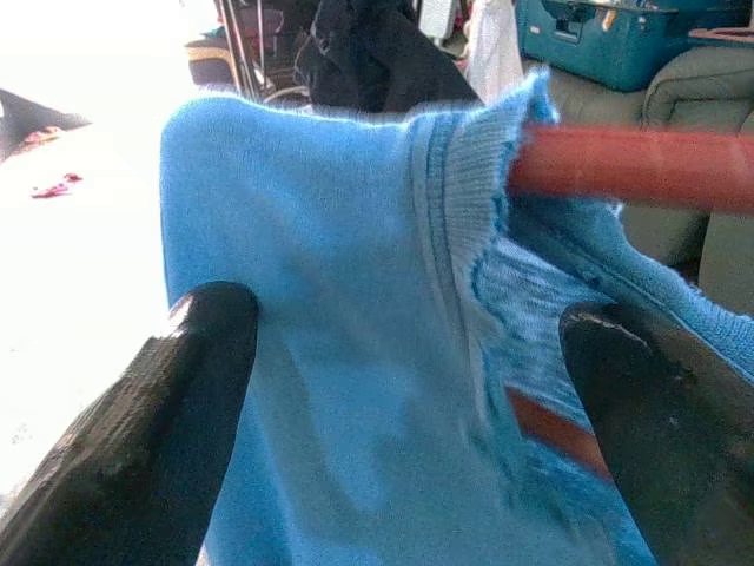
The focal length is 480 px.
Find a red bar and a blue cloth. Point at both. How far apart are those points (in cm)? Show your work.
Red bar: at (681, 170), depth ≈ 7.4 cm
Blue cloth: at (415, 288), depth ≈ 9.3 cm
Offset in the image plane ≈ 4.4 cm
Depth offset = 9.3 − 7.4 = 1.9 cm
Total distance = √(offset in the image plane² + depth offset²) = √(4.4² + 1.9²) = 4.8 cm
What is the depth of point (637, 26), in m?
1.052
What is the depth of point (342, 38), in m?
0.562
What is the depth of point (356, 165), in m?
0.086
